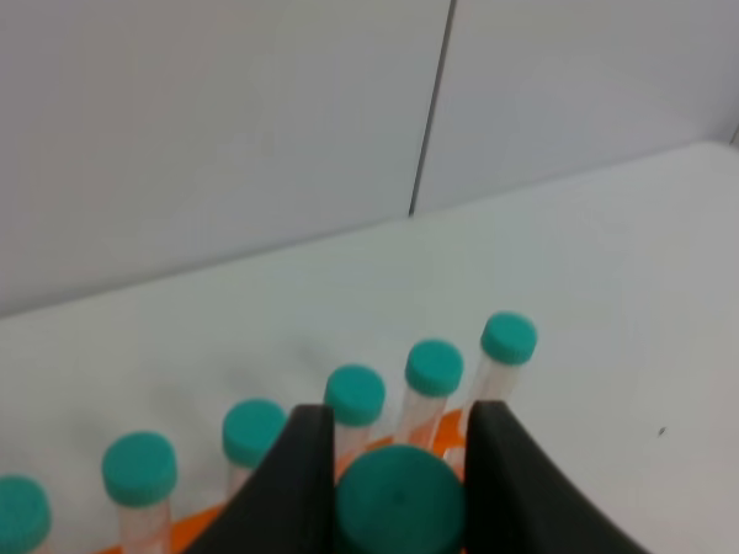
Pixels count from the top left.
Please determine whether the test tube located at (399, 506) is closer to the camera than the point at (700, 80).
yep
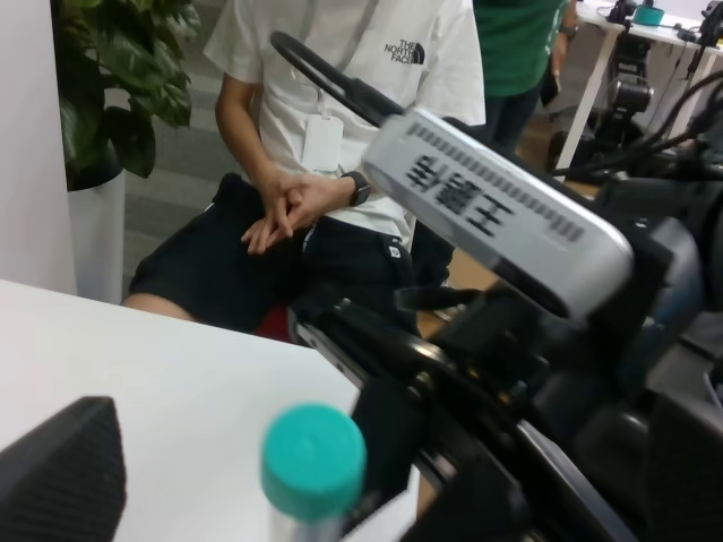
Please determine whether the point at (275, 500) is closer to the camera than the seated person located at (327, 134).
yep
